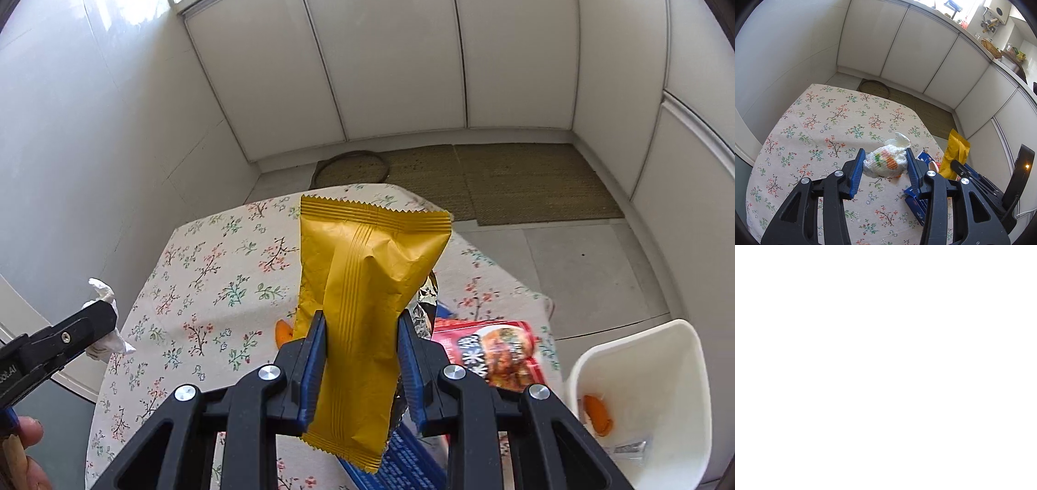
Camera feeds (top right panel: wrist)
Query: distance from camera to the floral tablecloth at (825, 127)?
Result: around 29 centimetres
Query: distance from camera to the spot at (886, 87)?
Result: around 97 centimetres
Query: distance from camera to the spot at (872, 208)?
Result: around 21 centimetres
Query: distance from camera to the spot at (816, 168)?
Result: around 22 centimetres
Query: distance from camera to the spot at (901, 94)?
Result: around 99 centimetres
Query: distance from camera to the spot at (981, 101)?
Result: around 70 centimetres
